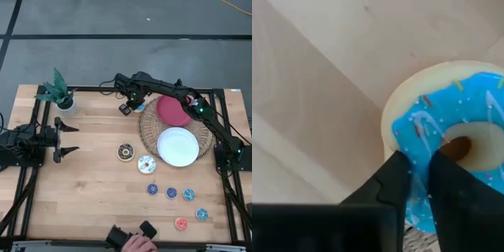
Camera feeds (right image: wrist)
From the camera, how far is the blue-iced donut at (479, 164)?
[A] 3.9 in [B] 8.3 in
A

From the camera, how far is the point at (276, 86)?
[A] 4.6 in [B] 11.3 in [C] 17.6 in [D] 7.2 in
A

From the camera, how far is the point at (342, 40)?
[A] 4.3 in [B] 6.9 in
A

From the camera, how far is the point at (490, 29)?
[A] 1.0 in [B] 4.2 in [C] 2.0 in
B

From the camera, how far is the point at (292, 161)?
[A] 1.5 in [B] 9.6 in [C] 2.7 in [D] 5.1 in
D

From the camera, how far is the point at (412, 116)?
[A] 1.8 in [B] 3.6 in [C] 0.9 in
B

